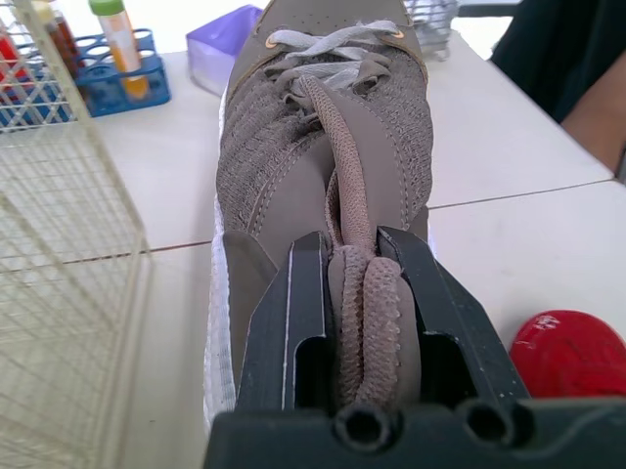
**Question:** Now determine: pixel [129, 283] or the red shoe at pixel [566, 354], which is farther from the camera?
**Answer:** Pixel [129, 283]

**Question:** I'm trying to figure out if pixel [141, 114] or pixel [285, 67] is closer to the camera. Which?
**Answer:** Pixel [285, 67]

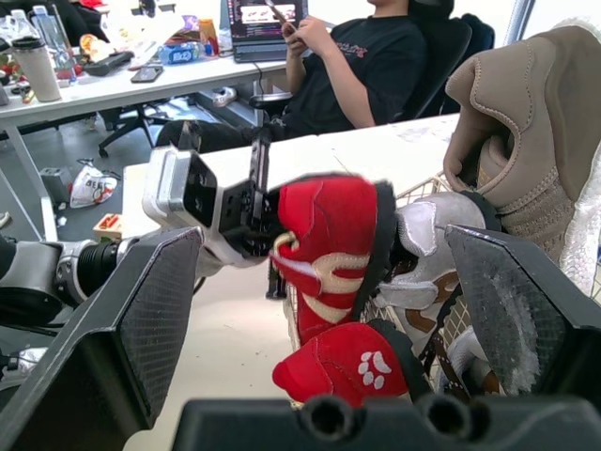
**Question:** Now determine: the person at pixel [357, 66] or pixel [518, 250], which is farther from the camera?
**Answer:** The person at pixel [357, 66]

**Question:** I'm trying to figure out if pixel [303, 306] or pixel [346, 78] is closer to the camera. Which?
**Answer:** Pixel [303, 306]

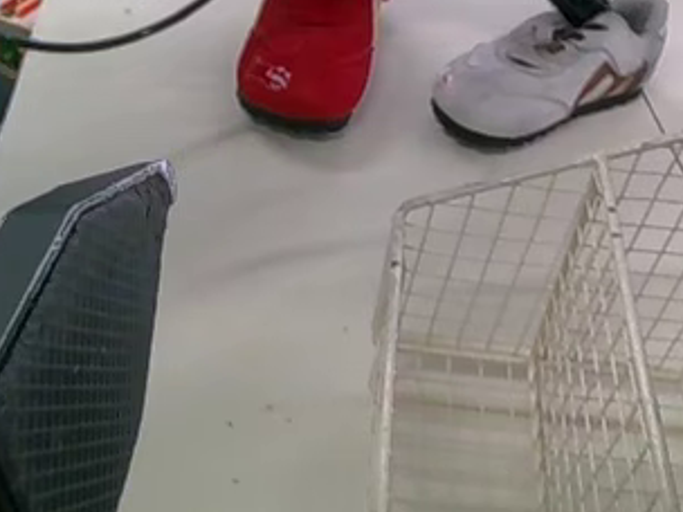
**Question:** Now determine: pixel [389, 57] or pixel [515, 495], which is farther from the camera?
**Answer:** Pixel [389, 57]

**Question:** I'm trying to figure out if pixel [340, 477] or pixel [124, 64] is closer to the camera. Which?
**Answer:** Pixel [340, 477]

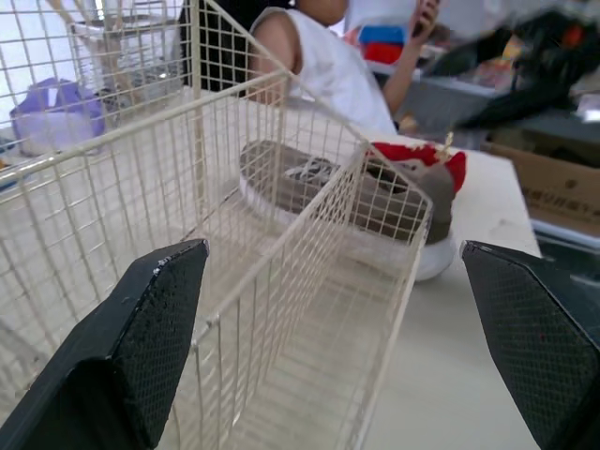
**Question:** Now determine: pixel [382, 275] or pixel [578, 310], which is farther from the camera?
**Answer:** Pixel [382, 275]

**Question:** I'm trying to figure out if pixel [395, 78] or pixel [382, 294] is closer to the camera. Which?
**Answer:** Pixel [382, 294]

